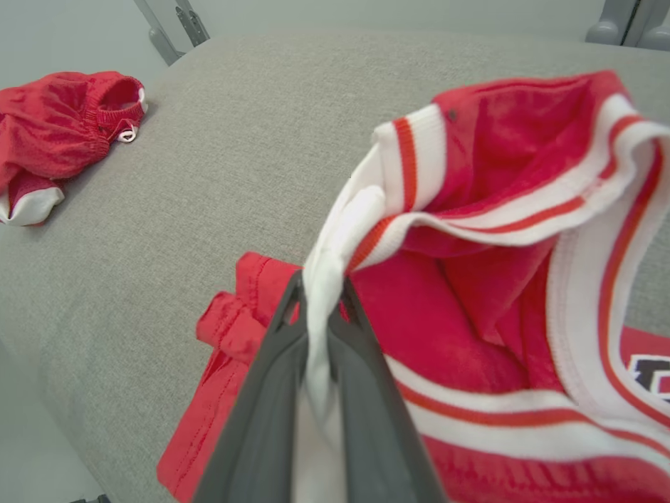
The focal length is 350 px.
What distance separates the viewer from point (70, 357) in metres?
0.273

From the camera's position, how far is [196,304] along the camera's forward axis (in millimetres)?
249

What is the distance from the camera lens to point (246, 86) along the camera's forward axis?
38.4 cm

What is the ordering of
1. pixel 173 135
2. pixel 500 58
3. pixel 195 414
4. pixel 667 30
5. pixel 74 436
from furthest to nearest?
pixel 667 30
pixel 173 135
pixel 500 58
pixel 74 436
pixel 195 414

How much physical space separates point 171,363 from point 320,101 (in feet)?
0.851

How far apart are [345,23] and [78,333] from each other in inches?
29.99

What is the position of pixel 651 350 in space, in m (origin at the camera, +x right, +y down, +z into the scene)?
(0.142, 0.045, 0.164)

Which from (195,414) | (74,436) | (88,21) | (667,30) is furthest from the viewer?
(88,21)

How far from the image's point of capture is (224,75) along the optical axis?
0.418 m

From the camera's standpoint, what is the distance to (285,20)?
0.818 m

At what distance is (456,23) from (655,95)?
465 millimetres

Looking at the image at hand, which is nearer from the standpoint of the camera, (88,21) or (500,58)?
(500,58)

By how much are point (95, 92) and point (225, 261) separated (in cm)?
30.9

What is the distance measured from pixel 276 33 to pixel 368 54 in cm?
16.8

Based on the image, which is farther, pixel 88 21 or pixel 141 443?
pixel 88 21

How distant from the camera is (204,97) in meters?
0.398

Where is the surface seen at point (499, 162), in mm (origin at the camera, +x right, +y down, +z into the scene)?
(52, -28, 116)

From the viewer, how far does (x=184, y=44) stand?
103.8 centimetres

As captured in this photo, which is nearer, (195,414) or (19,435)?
(195,414)

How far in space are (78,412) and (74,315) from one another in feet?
0.273

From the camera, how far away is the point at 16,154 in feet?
1.034

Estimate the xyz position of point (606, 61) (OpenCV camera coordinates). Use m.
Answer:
(0.215, -0.150, 0.285)

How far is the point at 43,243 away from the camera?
348 millimetres
